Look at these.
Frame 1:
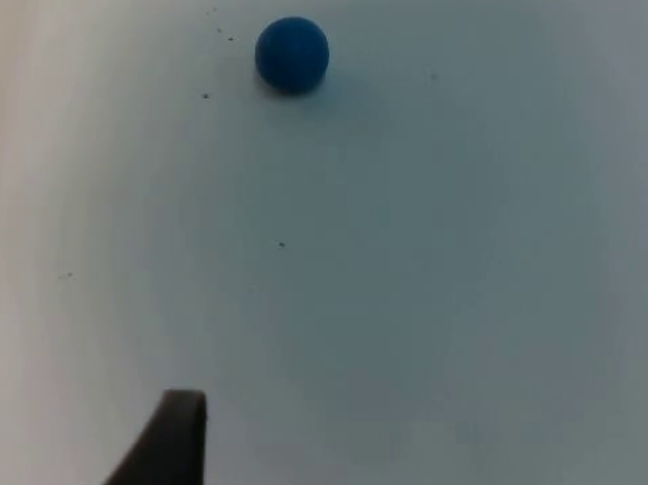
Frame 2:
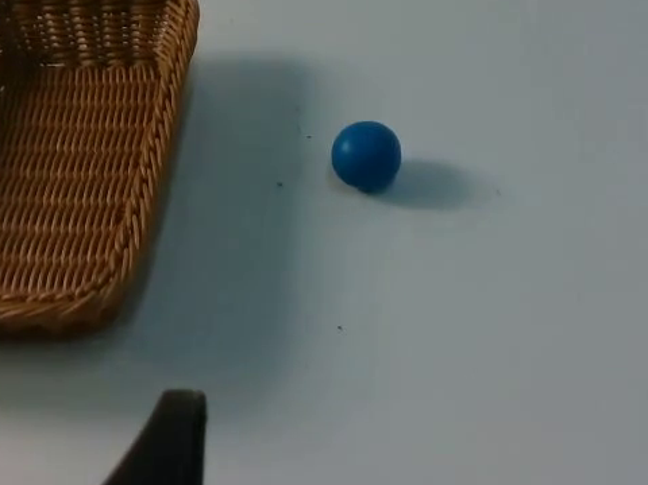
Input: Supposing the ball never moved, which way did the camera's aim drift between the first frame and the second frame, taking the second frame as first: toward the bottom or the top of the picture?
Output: The bottom
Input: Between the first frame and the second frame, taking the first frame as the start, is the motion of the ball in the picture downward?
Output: Yes
